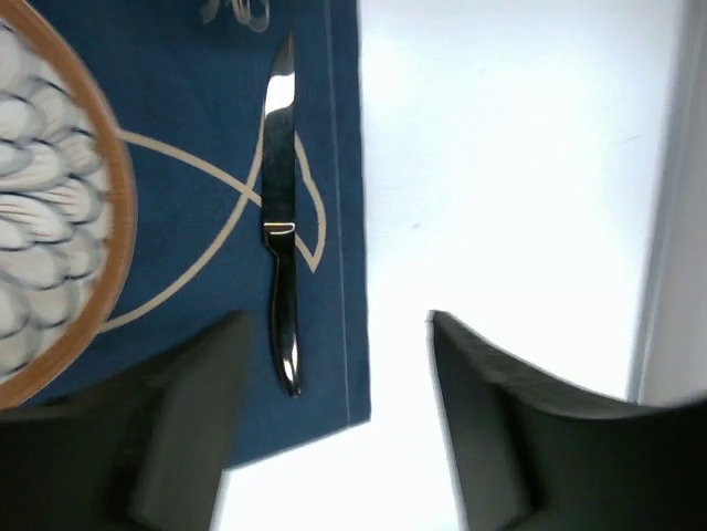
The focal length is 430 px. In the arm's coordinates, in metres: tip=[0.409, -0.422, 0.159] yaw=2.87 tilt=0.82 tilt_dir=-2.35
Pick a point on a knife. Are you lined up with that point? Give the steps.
Knife: at (278, 129)
Where the gripper would land, going straight down: (252, 264)
Error right in the picture ~ 0.018 m
Error up in the picture ~ 0.077 m
Picture right, in the arm's axes = (cos(yaw), sin(yaw)) = (cos(2.87), sin(2.87)) = (-0.963, 0.268)
Picture up, in the arm's axes = (-sin(yaw), cos(yaw)) = (-0.268, -0.963)
Move = error right * picture right + error up * picture up = 0.018 * (-0.963, 0.268) + 0.077 * (-0.268, -0.963) = (-0.038, -0.069) m
Target = tip + move = (0.409, -0.422) + (-0.038, -0.069) = (0.371, -0.491) m
Length of the move = sqrt((-0.038)**2 + (-0.069)**2) = 0.079 m
Lined up (within 0.02 m)? 0.079 >= 0.02, so no
